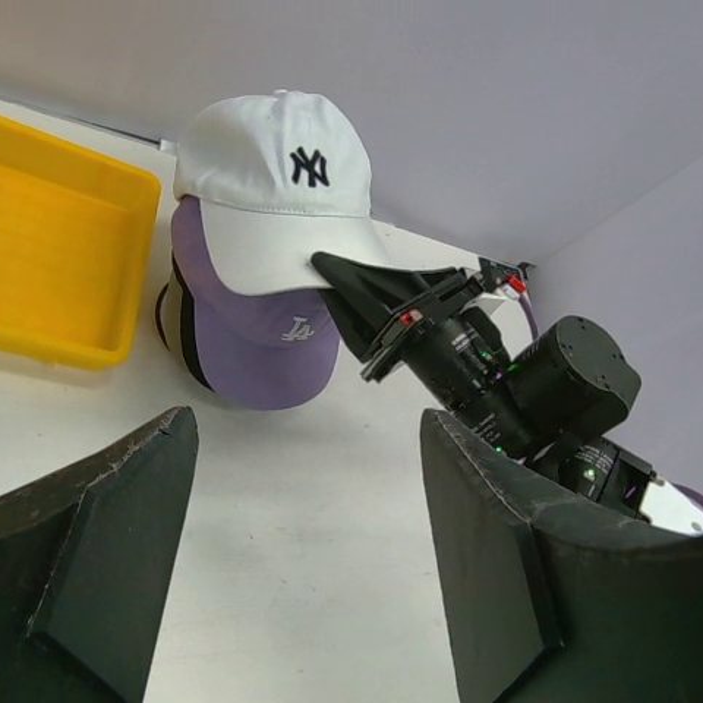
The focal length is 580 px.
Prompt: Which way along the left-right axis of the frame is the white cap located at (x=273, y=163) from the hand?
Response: Left

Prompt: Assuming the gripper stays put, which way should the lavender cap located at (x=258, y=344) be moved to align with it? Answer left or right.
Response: Right

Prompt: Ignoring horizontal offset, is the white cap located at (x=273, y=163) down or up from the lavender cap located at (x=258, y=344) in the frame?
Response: Up

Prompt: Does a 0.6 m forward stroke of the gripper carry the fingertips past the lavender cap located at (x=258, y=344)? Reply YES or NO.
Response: YES

